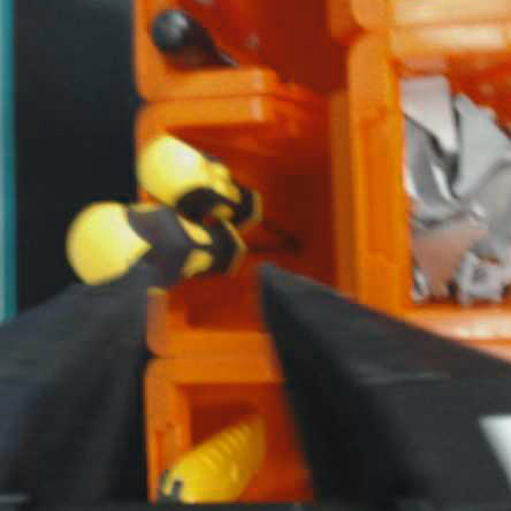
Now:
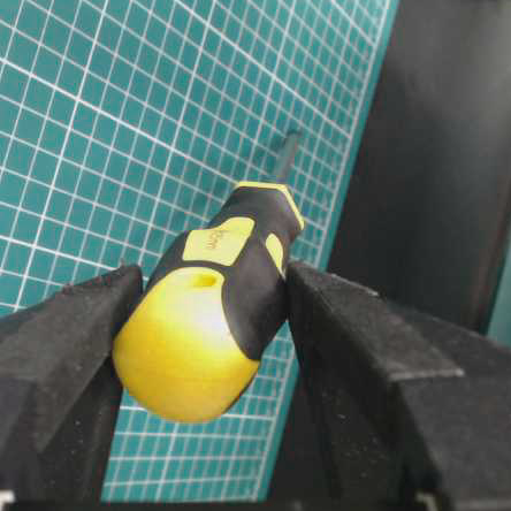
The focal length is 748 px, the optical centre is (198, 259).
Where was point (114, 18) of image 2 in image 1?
out of view
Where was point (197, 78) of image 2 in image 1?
out of view
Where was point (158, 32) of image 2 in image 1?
out of view
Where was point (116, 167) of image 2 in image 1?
out of view
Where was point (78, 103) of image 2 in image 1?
out of view
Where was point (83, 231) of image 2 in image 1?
out of view
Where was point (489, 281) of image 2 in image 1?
hidden
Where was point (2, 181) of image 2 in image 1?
out of view
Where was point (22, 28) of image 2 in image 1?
out of view
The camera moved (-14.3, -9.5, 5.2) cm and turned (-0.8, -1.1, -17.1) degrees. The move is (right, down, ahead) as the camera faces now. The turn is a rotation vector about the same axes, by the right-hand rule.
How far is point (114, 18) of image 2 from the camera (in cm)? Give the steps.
Match in image 1: out of view, so can't triangulate
Depth by eye ~ 23.5 cm
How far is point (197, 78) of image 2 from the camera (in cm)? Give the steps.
Match in image 1: out of view, so can't triangulate
Depth by eye ~ 27.1 cm
